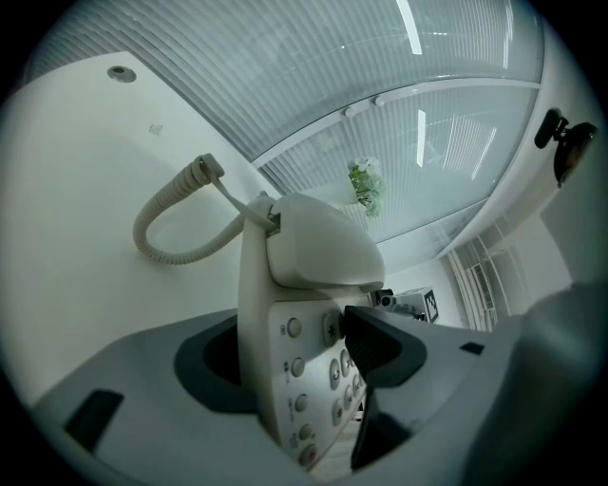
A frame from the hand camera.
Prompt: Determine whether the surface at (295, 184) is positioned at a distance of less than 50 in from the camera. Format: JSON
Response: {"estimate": true}

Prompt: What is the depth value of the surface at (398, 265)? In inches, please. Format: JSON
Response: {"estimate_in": 82.2}

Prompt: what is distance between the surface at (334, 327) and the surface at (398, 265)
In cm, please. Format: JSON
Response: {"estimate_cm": 253.4}

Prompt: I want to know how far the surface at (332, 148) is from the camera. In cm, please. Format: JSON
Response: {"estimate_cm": 42.7}

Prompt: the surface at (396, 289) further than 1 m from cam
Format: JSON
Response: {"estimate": true}

